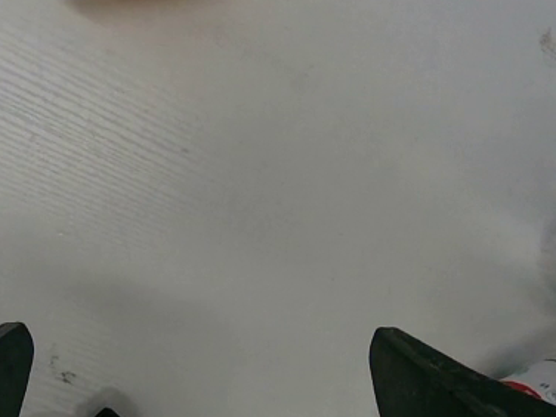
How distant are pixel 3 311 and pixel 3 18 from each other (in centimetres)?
13.5

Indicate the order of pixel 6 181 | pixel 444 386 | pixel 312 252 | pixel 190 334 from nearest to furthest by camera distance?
pixel 444 386 → pixel 6 181 → pixel 190 334 → pixel 312 252

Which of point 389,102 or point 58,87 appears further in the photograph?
point 389,102

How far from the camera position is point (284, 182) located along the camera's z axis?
321 millimetres

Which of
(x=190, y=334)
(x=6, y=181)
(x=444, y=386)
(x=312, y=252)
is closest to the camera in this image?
(x=444, y=386)

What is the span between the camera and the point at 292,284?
325 millimetres

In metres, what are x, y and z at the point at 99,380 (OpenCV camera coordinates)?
(-0.091, 0.088, 0.282)

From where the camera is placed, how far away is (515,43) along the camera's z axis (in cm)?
38.1

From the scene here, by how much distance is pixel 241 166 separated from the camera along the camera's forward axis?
31.0cm

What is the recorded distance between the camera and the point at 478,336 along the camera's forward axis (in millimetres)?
382

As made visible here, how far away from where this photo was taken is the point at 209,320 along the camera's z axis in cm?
30.5

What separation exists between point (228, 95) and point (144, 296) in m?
0.113

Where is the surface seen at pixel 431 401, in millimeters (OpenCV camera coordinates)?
(28, 36, 107)

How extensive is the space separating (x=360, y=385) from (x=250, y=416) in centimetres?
7.2

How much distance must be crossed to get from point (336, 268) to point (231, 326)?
70mm

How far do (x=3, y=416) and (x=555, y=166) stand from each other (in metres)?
0.377

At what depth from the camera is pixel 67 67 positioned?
273mm

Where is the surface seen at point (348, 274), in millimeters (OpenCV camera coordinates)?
(40, 39, 339)

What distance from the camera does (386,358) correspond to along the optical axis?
0.136 metres

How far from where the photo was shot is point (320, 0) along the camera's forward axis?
326 mm

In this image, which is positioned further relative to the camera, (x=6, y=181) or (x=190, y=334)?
(x=190, y=334)

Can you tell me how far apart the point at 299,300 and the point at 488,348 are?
14.5 cm
